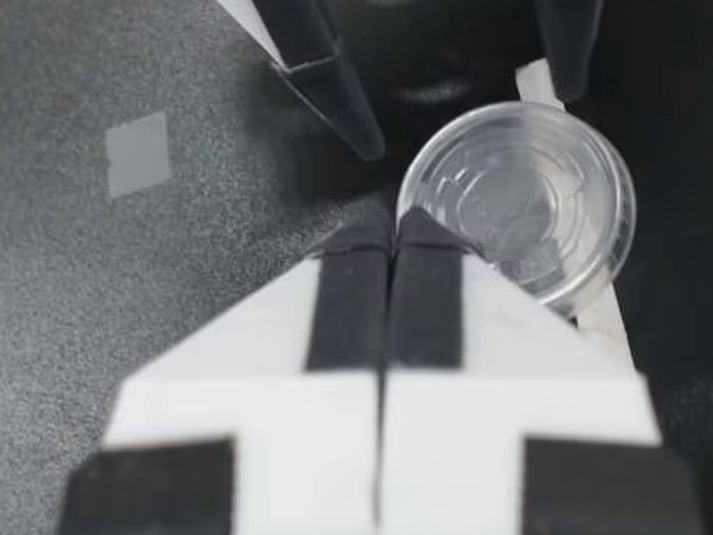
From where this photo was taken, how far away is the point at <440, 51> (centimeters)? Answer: It's roughly 23.5 centimetres from the lens.
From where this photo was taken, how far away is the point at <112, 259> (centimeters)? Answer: It's roughly 25.0 centimetres from the lens.
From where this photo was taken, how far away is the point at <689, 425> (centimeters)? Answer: It's roughly 18.6 centimetres from the lens.
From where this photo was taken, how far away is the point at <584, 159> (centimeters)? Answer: It's roughly 18.3 centimetres from the lens.
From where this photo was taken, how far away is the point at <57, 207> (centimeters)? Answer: It's roughly 26.2 centimetres from the lens.
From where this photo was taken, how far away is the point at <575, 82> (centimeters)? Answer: It's roughly 19.2 centimetres from the lens.
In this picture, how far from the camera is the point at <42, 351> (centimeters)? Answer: Maybe 24.8 centimetres.
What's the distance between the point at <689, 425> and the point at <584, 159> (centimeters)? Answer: Looks like 5.7 centimetres.
